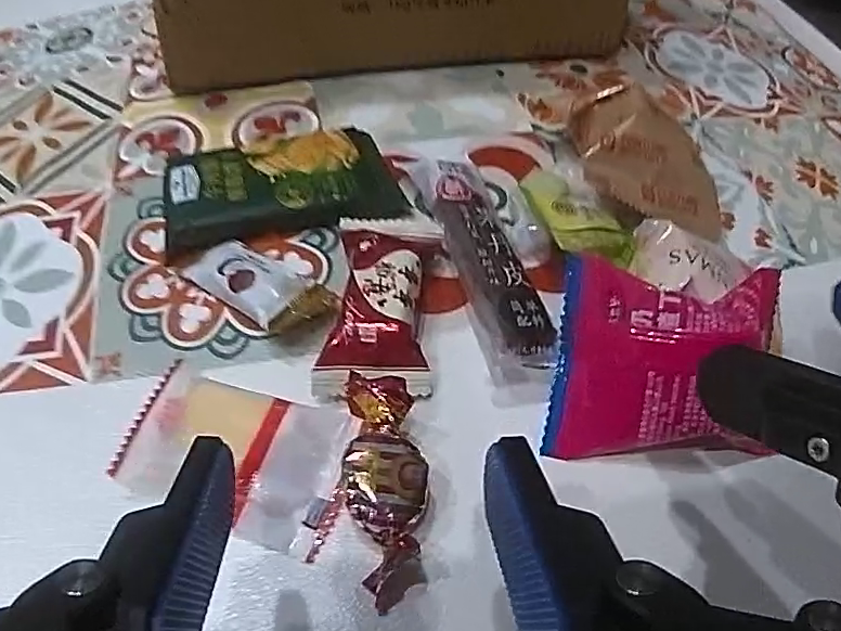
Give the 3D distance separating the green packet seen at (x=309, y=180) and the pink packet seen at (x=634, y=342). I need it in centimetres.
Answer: roughly 12.9 cm
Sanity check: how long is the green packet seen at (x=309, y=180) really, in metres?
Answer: roughly 0.085 m
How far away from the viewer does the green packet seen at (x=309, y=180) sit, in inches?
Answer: roughly 9.5 in
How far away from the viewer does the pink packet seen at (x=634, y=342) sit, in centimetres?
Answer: roughly 16.8 cm
